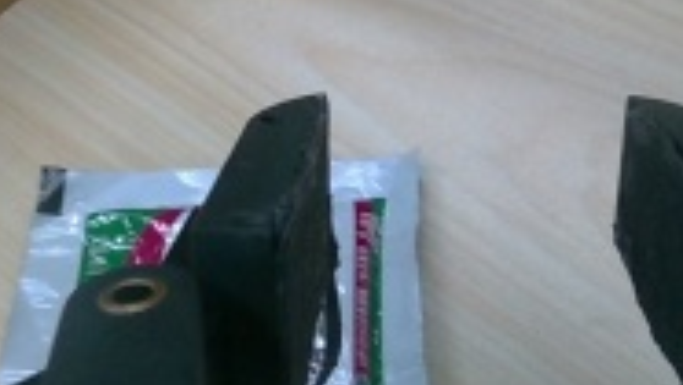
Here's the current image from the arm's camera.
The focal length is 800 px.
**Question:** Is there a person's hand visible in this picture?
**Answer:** No, none is visible.

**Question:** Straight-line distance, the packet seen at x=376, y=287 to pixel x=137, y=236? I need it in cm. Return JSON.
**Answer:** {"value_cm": 5.3}

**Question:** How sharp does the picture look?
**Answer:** The picture is rather soft and blurry, with little fine detail.

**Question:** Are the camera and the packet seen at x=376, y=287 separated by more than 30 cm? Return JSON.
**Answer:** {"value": false}

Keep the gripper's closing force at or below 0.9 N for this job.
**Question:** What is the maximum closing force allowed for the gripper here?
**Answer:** 0.9 N

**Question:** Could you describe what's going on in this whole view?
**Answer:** A gripper with two dark jaws is held open above a pale wood-grain surface. Beneath the left jaw lies a shiny silvery packet with green and magenta printing. The surface between the packet and the right jaw is bare.

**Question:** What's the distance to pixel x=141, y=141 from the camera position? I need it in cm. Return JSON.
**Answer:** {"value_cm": 19.8}

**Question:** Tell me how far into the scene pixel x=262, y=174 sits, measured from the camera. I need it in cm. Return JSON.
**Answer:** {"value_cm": 8.3}

